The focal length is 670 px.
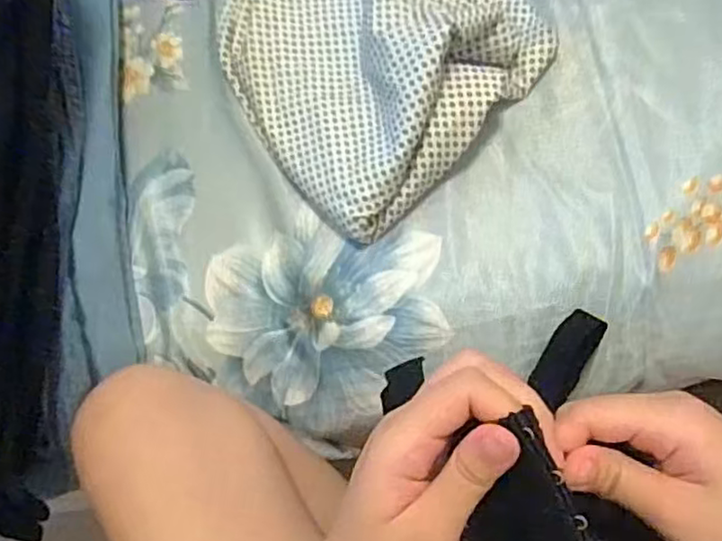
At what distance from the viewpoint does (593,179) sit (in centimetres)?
50.2

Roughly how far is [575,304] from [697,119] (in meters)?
0.164

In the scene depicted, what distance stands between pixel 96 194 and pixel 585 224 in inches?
14.64

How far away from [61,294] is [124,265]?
6.7 cm

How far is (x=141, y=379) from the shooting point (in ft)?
1.490

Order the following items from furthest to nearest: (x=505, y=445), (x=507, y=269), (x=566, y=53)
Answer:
(x=566, y=53), (x=507, y=269), (x=505, y=445)

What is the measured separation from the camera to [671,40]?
0.523m

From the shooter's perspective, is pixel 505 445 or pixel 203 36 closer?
pixel 505 445

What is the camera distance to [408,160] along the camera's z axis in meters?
0.498

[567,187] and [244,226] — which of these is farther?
[244,226]

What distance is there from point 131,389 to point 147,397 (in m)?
0.014

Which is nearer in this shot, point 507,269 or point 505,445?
point 505,445

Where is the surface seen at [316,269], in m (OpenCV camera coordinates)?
(-0.033, 0.002, 0.524)

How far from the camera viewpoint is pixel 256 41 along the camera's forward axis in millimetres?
572

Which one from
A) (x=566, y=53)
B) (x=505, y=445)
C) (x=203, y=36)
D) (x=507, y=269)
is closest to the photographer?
(x=505, y=445)

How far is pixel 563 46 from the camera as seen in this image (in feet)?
1.802

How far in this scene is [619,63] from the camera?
530 mm

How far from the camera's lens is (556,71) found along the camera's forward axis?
54.3 cm

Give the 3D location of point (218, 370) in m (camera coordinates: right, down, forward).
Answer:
(-0.112, 0.083, 0.537)

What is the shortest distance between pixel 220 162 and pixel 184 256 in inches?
3.30

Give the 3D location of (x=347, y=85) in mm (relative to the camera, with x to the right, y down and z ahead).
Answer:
(-8, -135, 538)

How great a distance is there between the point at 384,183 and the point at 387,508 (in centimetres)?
30.3

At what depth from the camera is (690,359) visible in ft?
1.605
